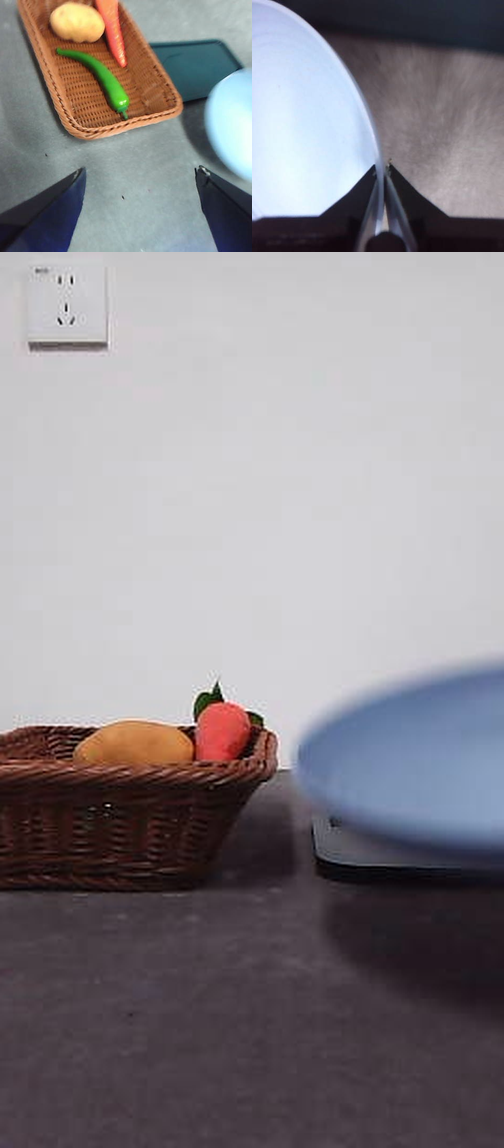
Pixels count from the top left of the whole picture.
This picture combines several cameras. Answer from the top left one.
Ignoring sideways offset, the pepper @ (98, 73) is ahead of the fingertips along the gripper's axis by 29 cm.
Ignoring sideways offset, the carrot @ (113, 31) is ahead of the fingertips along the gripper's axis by 36 cm.
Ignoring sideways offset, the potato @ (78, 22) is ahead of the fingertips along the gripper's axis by 33 cm.
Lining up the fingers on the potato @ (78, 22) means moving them 11 cm left and 9 cm up.
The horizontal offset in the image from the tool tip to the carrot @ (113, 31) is 5 cm left.
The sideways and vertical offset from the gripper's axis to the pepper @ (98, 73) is 7 cm left and 1 cm up.
